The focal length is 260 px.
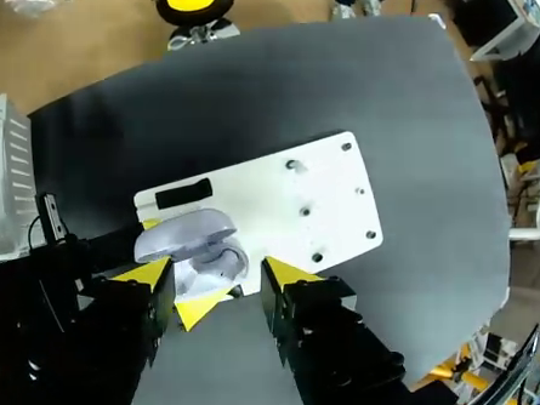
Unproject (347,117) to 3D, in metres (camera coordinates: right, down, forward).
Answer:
(0.112, -0.116, 0.336)

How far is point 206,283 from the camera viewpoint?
0.116 metres

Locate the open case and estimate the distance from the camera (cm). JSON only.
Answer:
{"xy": [198, 245], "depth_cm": 10.9}

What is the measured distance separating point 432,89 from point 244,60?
0.338 meters

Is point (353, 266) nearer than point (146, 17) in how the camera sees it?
Yes

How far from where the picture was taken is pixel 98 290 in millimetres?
73

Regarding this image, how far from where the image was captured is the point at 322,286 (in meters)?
0.091

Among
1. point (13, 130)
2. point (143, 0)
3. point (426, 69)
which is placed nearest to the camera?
point (13, 130)

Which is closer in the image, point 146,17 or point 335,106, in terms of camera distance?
point 335,106

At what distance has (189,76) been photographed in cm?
30.8

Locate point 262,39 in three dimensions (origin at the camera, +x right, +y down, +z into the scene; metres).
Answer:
(-0.003, -0.237, 0.323)

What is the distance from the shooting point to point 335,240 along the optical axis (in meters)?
0.323

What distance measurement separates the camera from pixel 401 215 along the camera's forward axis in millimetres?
344

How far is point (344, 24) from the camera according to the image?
34.3 cm

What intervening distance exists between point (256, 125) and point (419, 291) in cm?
36.1

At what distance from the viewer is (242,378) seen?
1.018 feet

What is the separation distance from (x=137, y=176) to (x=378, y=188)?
32.4 cm

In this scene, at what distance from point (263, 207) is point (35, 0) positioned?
6.669ft
